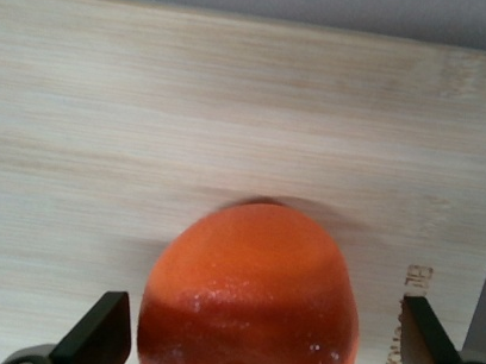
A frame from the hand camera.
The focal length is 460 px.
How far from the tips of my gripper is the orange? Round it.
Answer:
approximately 4 centimetres
